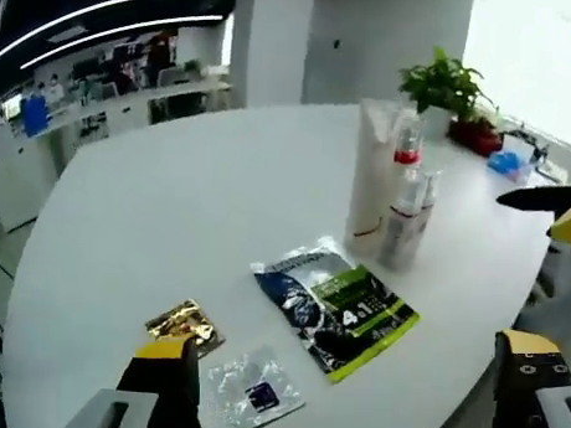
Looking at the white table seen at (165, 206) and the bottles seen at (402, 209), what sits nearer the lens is the bottles.
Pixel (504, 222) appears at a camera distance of 385 millimetres.
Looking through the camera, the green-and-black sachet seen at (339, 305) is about 248 millimetres away.
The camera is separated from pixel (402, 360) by 194 millimetres.
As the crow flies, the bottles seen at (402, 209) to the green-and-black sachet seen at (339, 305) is 118 millimetres.
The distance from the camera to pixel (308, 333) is 225 millimetres.
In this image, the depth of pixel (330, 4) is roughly 2624 millimetres.
